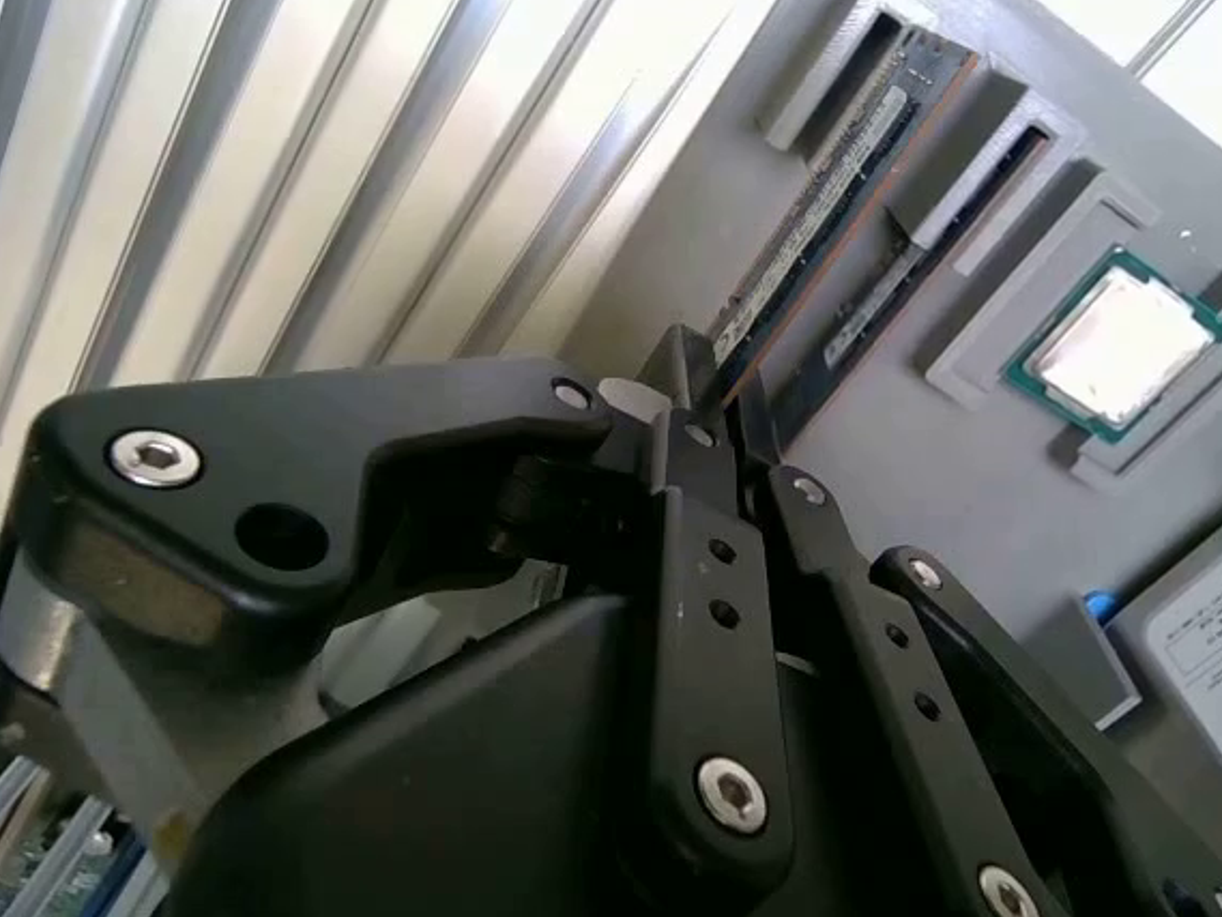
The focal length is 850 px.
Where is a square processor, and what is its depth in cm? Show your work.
Pixel: (1128, 336)
Edges: (1059, 413), (1174, 288)
Size in pixels = sqrt((1174 - 1059)**2 + (413 - 288)**2) = 170 px
True size ~ 3.6 cm
Distance = focal length * true size / size in pixels = 850 * 3.6 / 170 = 18.0 cm
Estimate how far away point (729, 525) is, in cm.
9.9
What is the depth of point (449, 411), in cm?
9.3
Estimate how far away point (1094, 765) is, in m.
0.091
